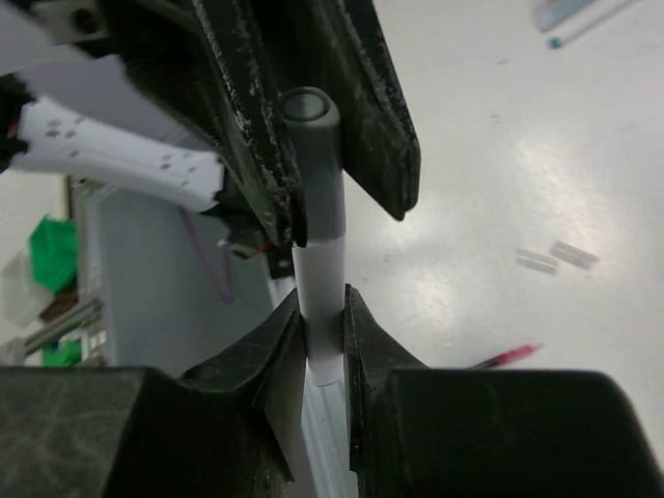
### Which is closer to the camera if you compare the point at (x=133, y=147) and the point at (x=384, y=20)?
A) the point at (x=133, y=147)
B) the point at (x=384, y=20)
A) the point at (x=133, y=147)

### Where along the depth axis is the point at (x=426, y=203), counting from the camera?
A) 513 mm
B) 138 mm
C) 266 mm
A) 513 mm

### Which is more close to camera, the point at (x=276, y=296) or the point at (x=487, y=188)?
A) the point at (x=276, y=296)
B) the point at (x=487, y=188)
B) the point at (x=487, y=188)

### Give the depth of the point at (x=578, y=135) relative to the camera.
A) 59 mm
B) 116 mm
C) 226 mm
D) 440 mm
D) 440 mm

### Please tell me the depth of the point at (x=32, y=213) as seen from the camera.
A) 1001 mm
B) 2881 mm
C) 1424 mm
D) 2026 mm
C) 1424 mm

### How far is the point at (x=384, y=20) from the point at (x=32, y=213)?
A) 1000 mm
B) 1432 mm
C) 698 mm
D) 487 mm
B) 1432 mm

